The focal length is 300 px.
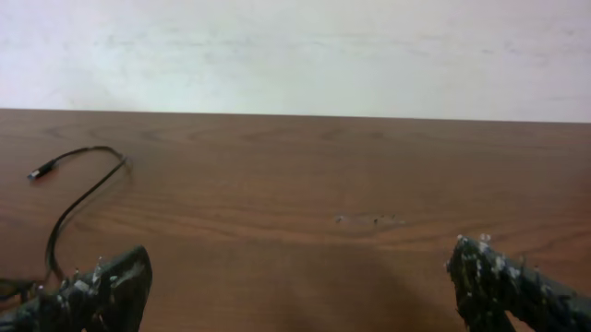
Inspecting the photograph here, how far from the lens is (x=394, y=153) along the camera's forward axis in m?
0.471

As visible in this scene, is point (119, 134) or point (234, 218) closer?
point (234, 218)

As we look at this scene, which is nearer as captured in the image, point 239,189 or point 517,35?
point 239,189

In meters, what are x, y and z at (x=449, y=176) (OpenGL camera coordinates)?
(0.217, -0.016, -0.415)

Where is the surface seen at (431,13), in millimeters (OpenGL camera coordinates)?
(229, 250, -491)

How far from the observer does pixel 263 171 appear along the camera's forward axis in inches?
17.11

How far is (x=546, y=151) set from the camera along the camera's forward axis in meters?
0.469

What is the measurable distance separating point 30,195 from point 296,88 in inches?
17.49

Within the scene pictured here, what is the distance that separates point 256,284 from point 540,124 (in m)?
0.599

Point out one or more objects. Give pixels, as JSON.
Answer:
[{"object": "black cable", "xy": [78, 199]}]

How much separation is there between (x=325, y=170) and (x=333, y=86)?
0.683 ft

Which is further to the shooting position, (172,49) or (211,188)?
(172,49)

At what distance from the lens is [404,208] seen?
361 mm

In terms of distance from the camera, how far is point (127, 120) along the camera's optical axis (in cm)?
59.8

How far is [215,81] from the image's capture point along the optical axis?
1.926ft

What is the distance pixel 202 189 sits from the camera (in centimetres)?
40.1

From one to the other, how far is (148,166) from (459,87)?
55.1 cm

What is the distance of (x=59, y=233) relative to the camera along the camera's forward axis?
0.336 m
